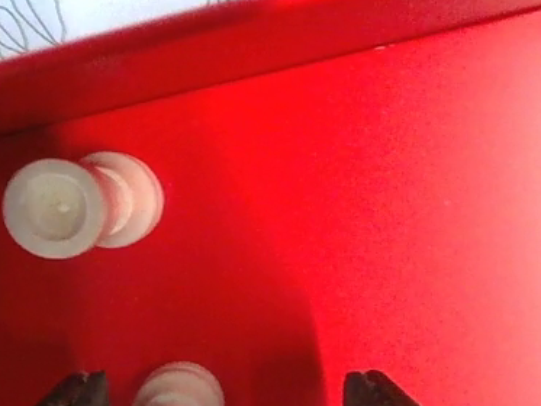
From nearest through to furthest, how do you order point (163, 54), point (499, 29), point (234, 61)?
point (163, 54) < point (234, 61) < point (499, 29)

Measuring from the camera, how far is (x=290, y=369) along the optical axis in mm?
113

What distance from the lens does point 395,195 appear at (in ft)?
0.363

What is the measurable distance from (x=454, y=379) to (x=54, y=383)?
0.072 m

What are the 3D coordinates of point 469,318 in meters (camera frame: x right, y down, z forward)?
(0.034, 0.020, 0.112)

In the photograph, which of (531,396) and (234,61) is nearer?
(234,61)

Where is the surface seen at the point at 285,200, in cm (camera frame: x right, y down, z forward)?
(0.2, 0.0, 11.1)

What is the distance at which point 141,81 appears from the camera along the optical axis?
0.081 meters

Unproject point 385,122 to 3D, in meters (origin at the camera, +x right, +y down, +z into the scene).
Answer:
(0.019, -0.014, 0.110)

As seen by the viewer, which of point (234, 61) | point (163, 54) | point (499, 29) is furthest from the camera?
point (499, 29)

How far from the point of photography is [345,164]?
11.1 centimetres

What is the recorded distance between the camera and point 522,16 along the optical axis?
108 millimetres

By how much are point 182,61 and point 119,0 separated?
5.0 centimetres

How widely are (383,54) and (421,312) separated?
1.77 inches

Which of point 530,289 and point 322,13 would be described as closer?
point 322,13

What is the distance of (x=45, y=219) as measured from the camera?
80 mm

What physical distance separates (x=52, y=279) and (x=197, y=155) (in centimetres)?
3.5

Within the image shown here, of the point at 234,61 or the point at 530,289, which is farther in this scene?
the point at 530,289

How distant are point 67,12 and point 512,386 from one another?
103mm

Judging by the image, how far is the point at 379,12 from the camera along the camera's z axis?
0.070 m

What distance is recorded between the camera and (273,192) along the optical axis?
0.111 meters

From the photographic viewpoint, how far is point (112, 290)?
0.371ft
